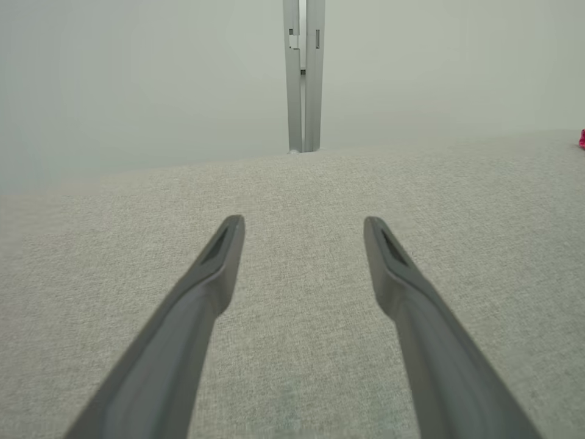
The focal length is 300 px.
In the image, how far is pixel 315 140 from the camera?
73.9cm

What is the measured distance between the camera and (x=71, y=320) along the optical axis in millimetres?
203

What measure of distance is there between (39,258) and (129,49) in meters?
0.487

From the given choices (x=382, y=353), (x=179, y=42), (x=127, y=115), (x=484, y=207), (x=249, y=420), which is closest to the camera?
(x=249, y=420)

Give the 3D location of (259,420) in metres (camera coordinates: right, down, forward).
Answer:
(-0.017, 0.105, 0.156)

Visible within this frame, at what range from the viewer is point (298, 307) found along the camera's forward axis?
0.206m

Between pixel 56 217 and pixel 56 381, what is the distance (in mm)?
198

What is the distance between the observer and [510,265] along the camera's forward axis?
22.9cm

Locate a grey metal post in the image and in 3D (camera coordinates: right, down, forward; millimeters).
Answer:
[301, 72], at (21, -328, 647)

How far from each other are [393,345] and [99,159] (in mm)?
736

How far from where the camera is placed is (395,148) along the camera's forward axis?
43.1cm

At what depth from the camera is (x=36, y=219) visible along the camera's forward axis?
30.5 cm

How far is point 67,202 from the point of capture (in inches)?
13.08

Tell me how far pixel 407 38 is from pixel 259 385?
73.0 centimetres

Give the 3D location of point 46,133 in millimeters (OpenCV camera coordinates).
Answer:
(-530, -185, 618)

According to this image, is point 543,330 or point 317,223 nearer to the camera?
point 543,330

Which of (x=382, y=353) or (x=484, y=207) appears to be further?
(x=484, y=207)

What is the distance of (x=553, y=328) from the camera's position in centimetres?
18.9
